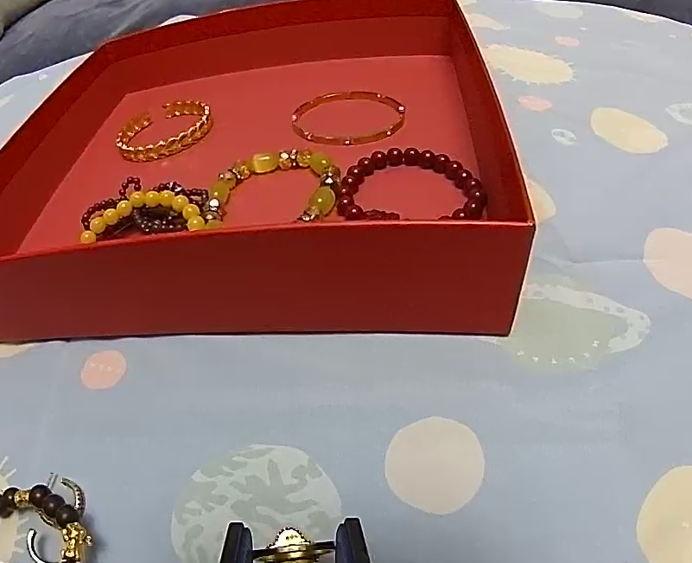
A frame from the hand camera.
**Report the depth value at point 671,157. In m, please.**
about 0.250 metres

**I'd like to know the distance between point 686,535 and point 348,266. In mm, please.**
about 131 millimetres

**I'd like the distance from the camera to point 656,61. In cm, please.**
about 34.2 centimetres

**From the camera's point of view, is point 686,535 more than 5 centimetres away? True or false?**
true

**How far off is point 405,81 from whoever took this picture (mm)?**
about 315 millimetres

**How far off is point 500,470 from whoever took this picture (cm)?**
about 14.5 centimetres

